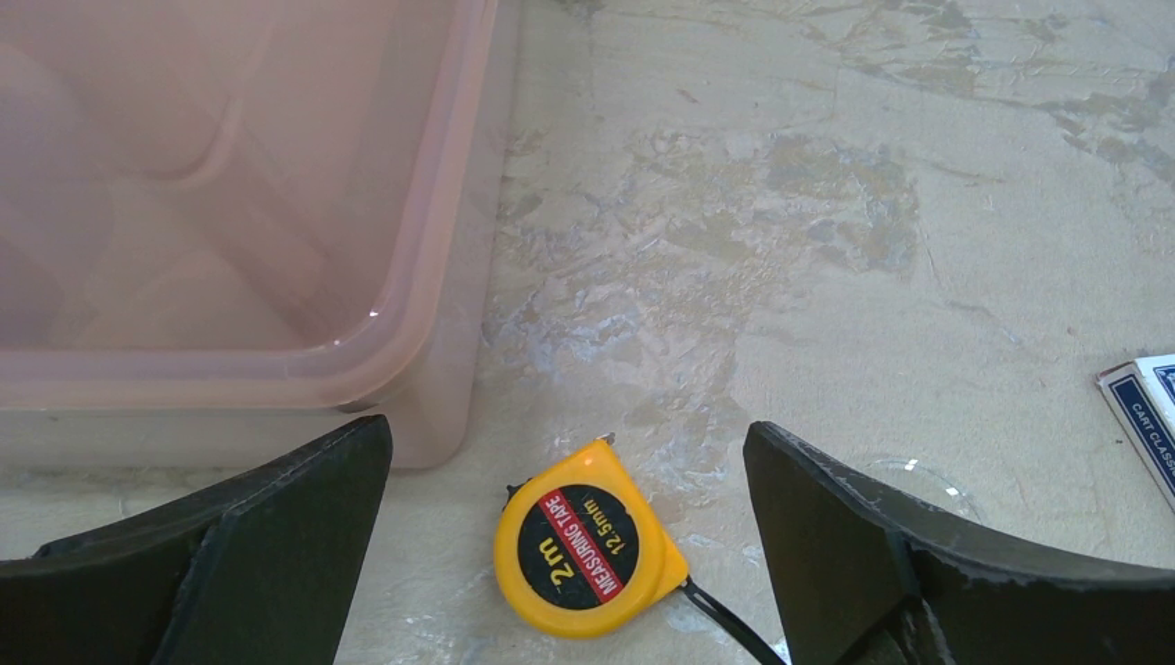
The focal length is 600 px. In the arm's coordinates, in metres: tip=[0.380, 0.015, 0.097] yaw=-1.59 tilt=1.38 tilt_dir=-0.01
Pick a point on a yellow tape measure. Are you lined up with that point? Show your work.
Yellow tape measure: pixel (589, 561)
Where the gripper would land if lowered vertically: (579, 503)
Gap right in the picture: about 0.003 m
Gap up in the picture: about -0.019 m
Picture right, in the arm's axes = (cos(yaw), sin(yaw)) = (cos(-1.59), sin(-1.59)) = (-0.019, -1.000)
Picture up, in the arm's axes = (-sin(yaw), cos(yaw)) = (1.000, -0.019)
Move = gap right * picture right + gap up * picture up = 0.003 * (-0.019, -1.000) + (-0.019) * (1.000, -0.019) = (-0.019, -0.003) m
New position = tip + move = (0.380, 0.015) + (-0.019, -0.003) = (0.361, 0.012) m
Length of the move = sqrt((-0.019)^2 + (-0.003)^2) = 0.019 m
Lined up (within 0.02 m)? 0.019 < 0.02, so yes
